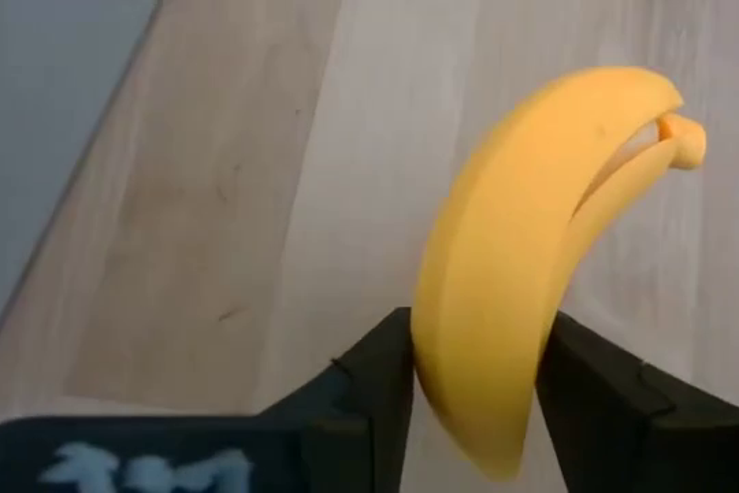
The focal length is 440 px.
1. Operator question: how far should I jog the arm left/right and up/down to center on the banana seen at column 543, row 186? Roughly is fine.
1 cm to the right and 4 cm up
2. Where along the depth axis is the banana, counting from the camera? Roughly is fine.
Approximately 8 cm
